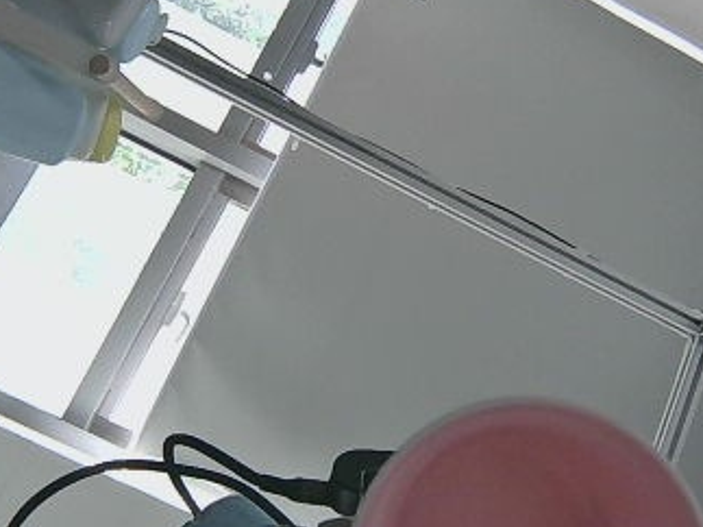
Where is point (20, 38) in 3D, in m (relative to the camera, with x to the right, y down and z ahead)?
(-0.209, -0.142, 0.653)

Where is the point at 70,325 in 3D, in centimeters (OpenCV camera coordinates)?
(-72.1, 16.0, 263.2)

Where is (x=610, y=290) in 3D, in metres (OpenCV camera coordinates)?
(0.358, 0.038, 1.387)

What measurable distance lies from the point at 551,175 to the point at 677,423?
1.488 metres

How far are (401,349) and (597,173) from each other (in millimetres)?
764

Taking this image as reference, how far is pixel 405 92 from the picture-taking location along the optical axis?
2.749 metres

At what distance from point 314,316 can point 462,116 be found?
0.703m

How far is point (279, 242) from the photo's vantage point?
8.366ft

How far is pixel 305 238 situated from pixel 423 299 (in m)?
0.335

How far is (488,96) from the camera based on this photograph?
2.776 metres

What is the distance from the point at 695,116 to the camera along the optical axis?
9.337 feet

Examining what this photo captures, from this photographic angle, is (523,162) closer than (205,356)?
No

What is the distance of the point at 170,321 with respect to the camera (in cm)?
267.6

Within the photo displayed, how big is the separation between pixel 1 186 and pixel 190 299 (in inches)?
59.75

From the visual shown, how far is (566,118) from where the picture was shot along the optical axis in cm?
279.3

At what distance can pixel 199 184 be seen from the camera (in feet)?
9.033

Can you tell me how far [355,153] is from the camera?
1.356 meters

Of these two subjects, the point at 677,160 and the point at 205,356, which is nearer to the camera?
the point at 205,356

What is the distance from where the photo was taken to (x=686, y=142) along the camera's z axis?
2829 millimetres

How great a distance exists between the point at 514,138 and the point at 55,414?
1.390 meters
